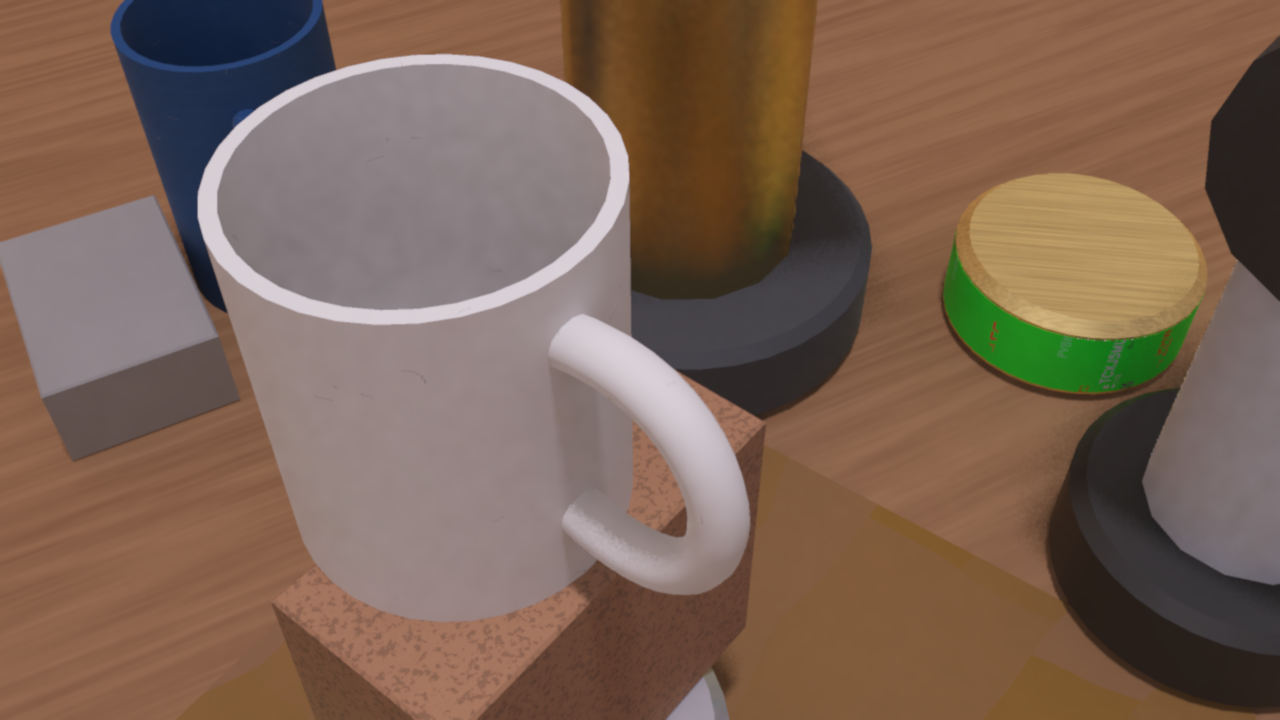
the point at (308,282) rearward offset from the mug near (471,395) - 0.050 metres
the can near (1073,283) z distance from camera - 0.434 metres
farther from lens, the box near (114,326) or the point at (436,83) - the box near (114,326)
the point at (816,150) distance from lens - 0.542 metres
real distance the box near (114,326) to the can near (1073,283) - 0.318 metres
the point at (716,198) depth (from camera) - 0.398 metres
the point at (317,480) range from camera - 0.225 metres
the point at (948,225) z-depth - 0.508 metres
